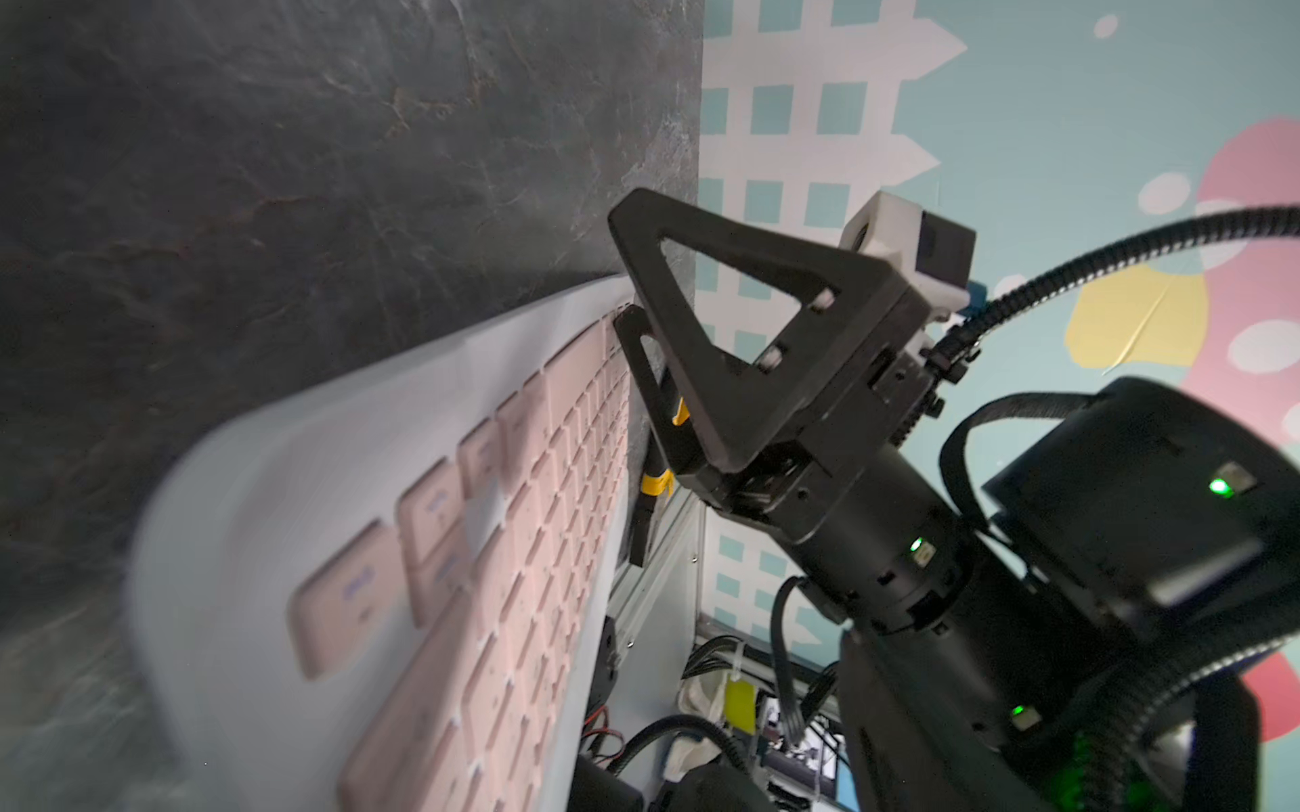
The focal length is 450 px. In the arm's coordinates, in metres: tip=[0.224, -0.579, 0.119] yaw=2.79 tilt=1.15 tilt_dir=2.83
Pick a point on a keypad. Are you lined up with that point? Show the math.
Keypad: pixel (535, 535)
Going straight down, the gripper lands at: (656, 651)
Error right in the image: about 0.017 m (measured parallel to the ground, though from here the point appears left of the landing spot)
Error up in the image: about -0.001 m
Image right, in the arm's axes = (cos(yaw), sin(yaw)) = (cos(2.79), sin(2.79)) = (-0.939, 0.344)
Image up, in the arm's axes = (-sin(yaw), cos(yaw)) = (-0.344, -0.939)
Move = error right * image right + error up * image up = 0.017 * (-0.939, 0.344) + (-0.001) * (-0.344, -0.939) = (-0.016, 0.007) m
Goal = tip + move = (0.224, -0.579) + (-0.016, 0.007) = (0.208, -0.572) m
Length of the move = sqrt((-0.016)^2 + 0.007^2) = 0.017 m
Lined up (within 0.02 m)? 0.017 < 0.02, so yes
